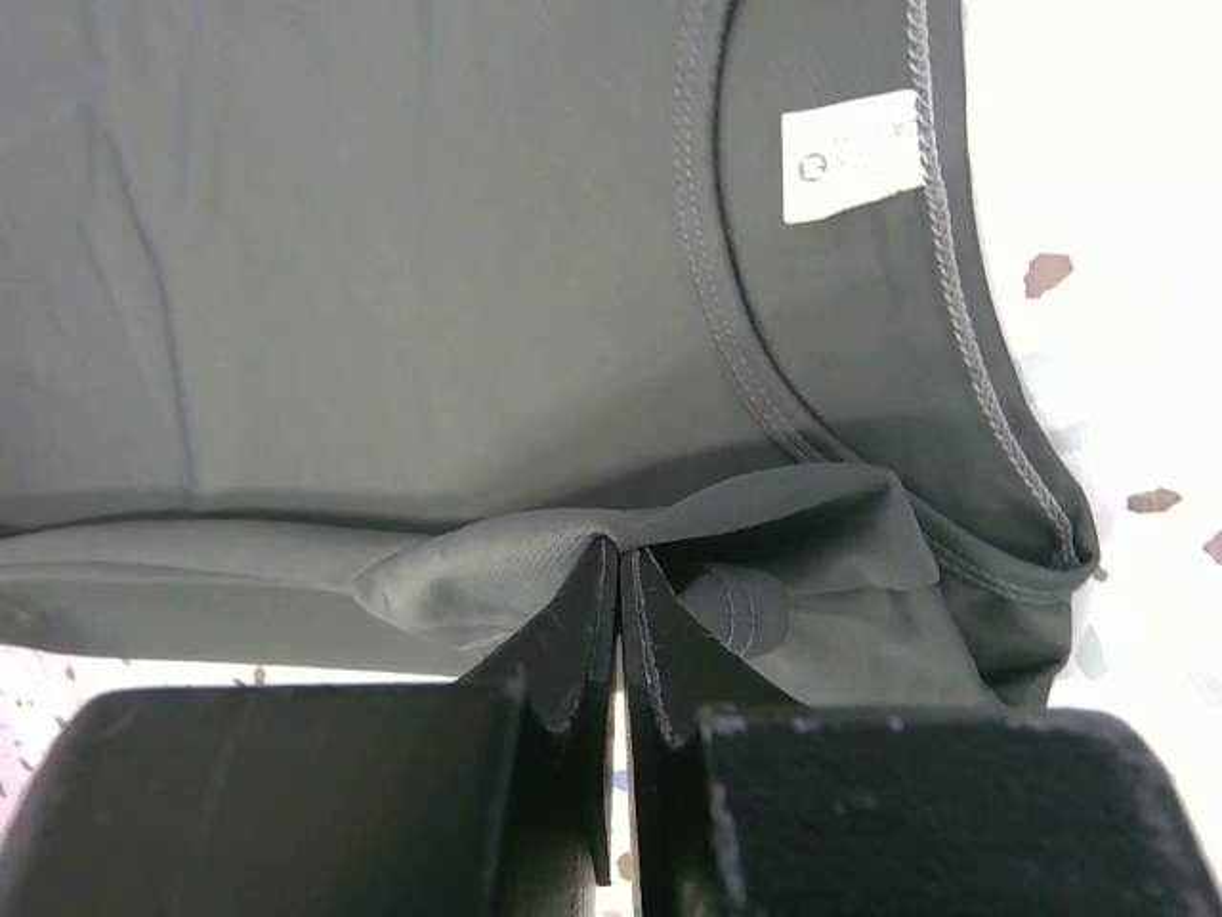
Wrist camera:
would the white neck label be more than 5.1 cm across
no

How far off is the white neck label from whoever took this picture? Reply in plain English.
As far as I can tell, the white neck label is 17.5 cm from the camera.

